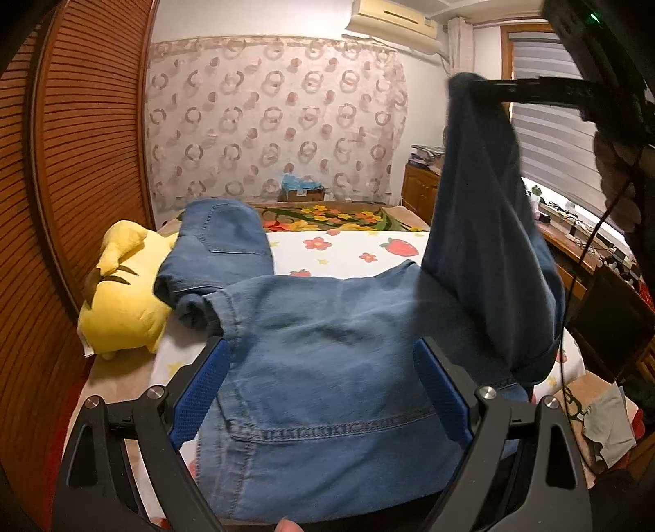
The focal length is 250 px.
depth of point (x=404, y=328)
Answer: 10.0 inches
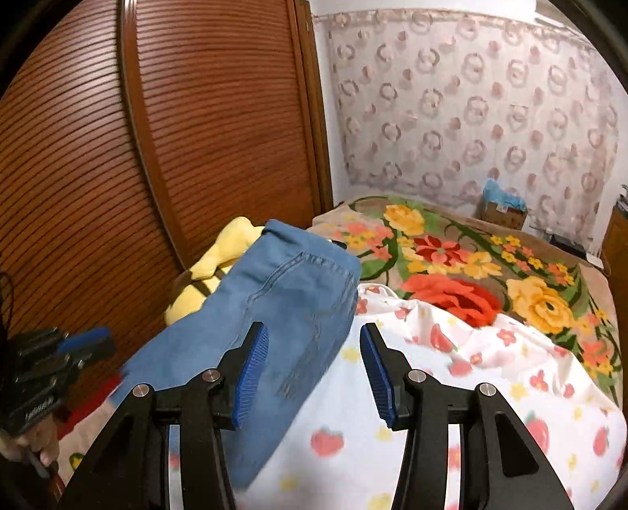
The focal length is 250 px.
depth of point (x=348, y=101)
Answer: 66.9 inches
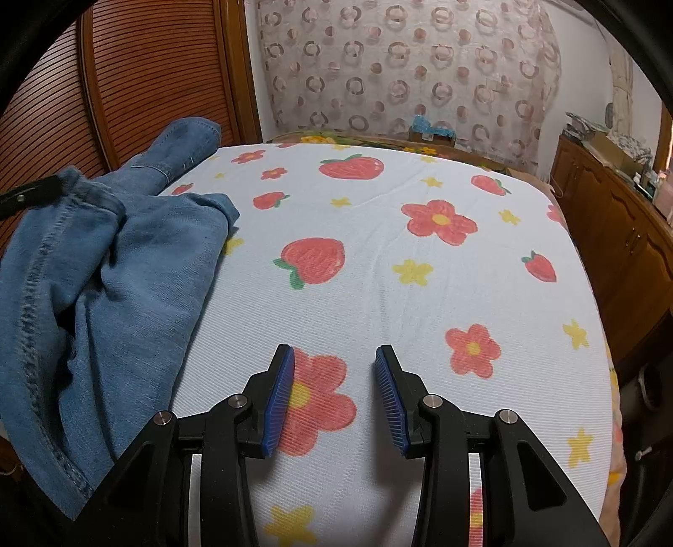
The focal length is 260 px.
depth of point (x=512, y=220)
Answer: 9.4 inches
